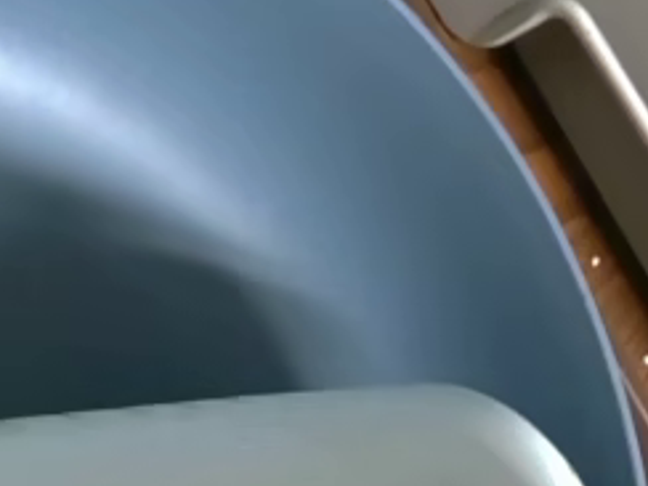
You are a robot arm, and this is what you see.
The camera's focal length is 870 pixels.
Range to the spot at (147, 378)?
14.9 cm

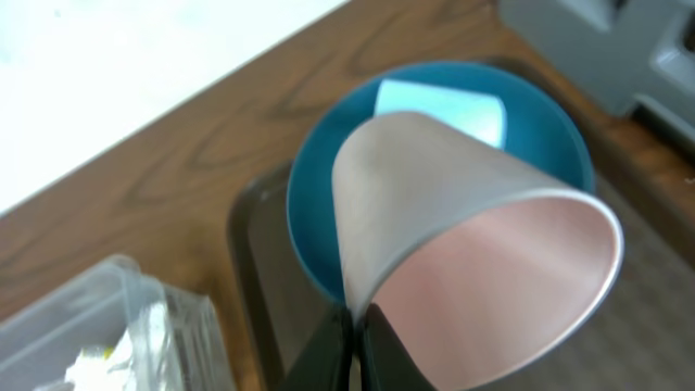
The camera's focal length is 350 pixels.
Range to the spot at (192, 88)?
43.6 cm

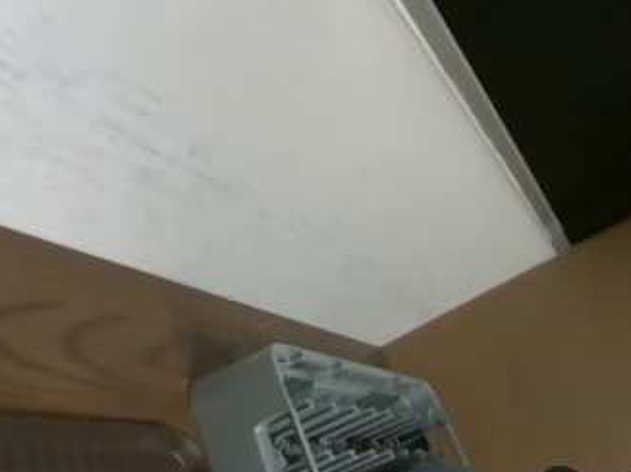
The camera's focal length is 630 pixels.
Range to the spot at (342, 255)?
82.8 cm

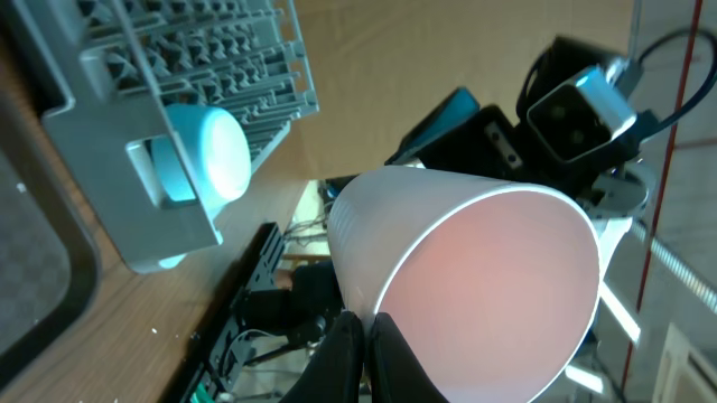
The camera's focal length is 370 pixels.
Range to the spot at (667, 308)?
335.0 cm

